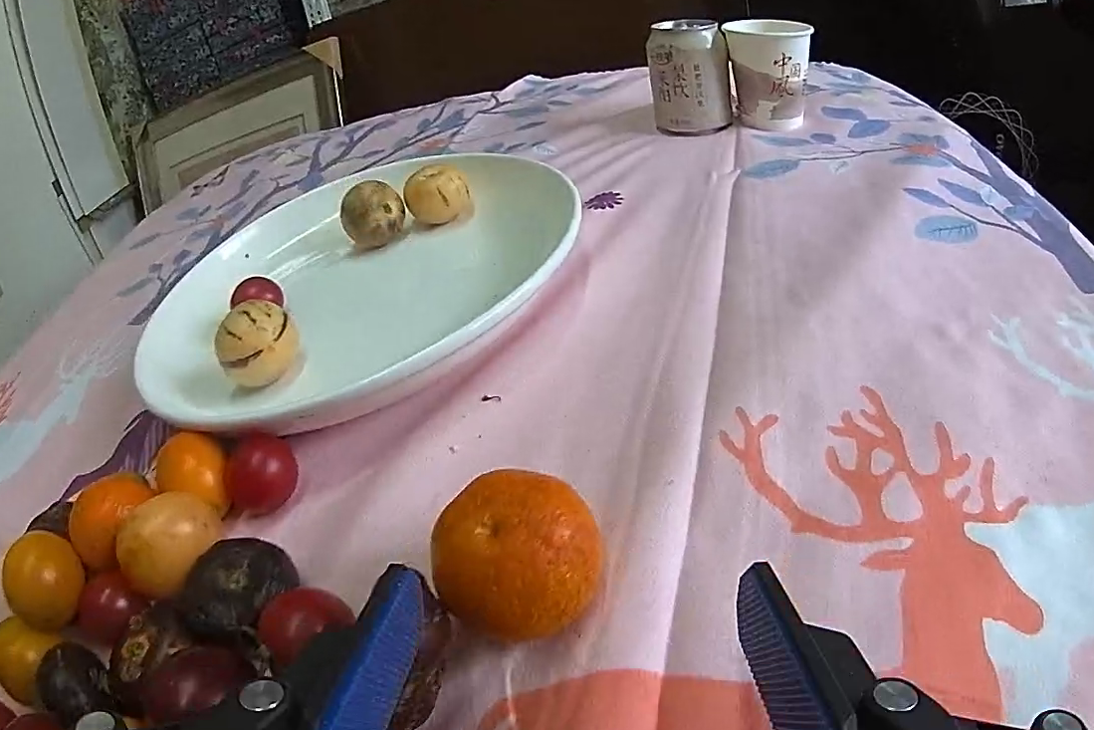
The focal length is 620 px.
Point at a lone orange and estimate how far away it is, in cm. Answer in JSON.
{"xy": [517, 553], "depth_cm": 14.7}
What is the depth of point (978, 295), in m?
0.235
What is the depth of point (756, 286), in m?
0.269
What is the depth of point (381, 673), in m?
0.091
